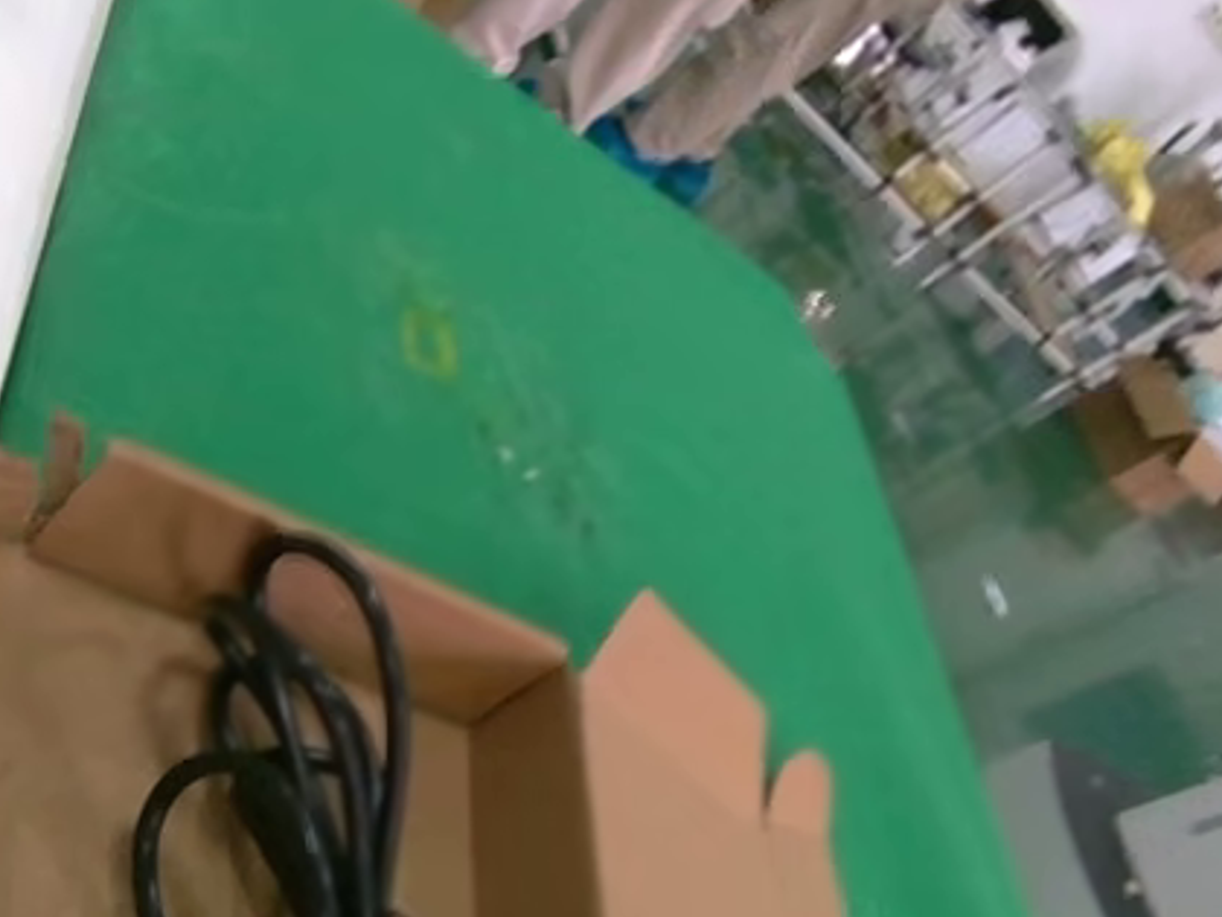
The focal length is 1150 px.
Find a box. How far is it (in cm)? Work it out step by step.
Position in the image: (1144, 438)
Edge pixels: (1110, 384), (1189, 499)
Apparent size = √((1189 - 1110)² + (499 - 384)²) = 140 px
Physical size ≈ 59.8 cm
Distance from the camera = focal length · physical size / apparent size = 1150 · 59.8 / 140 = 491.2 cm
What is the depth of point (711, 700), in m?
0.472
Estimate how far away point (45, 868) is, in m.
0.290
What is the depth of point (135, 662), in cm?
33.8
